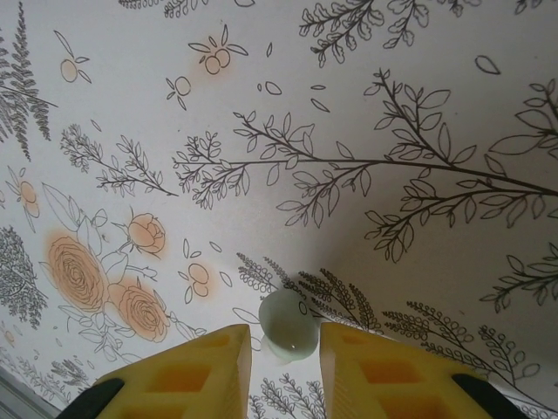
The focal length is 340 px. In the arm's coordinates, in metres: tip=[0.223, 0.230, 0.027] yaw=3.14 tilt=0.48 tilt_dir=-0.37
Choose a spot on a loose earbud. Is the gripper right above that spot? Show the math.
Loose earbud: pixel (288, 326)
Going straight down, the gripper lands at: (299, 320)
Error right in the picture: about -0.003 m
Error up in the picture: about -0.002 m
Picture right, in the arm's axes = (cos(yaw), sin(yaw)) = (cos(3.14), sin(3.14)) = (-1.000, 0.002)
Picture up, in the arm's axes = (-sin(yaw), cos(yaw)) = (-0.002, -1.000)
Move = error right * picture right + error up * picture up = -0.003 * (-1.000, 0.002) + (-0.002) * (-0.002, -1.000) = (0.003, 0.002) m
Goal = tip + move = (0.223, 0.230) + (0.003, 0.002) = (0.226, 0.232) m
Length of the move = sqrt(0.003^2 + 0.002^2) = 0.004 m
Lined up (within 0.02 m)? 0.004 < 0.02, so yes
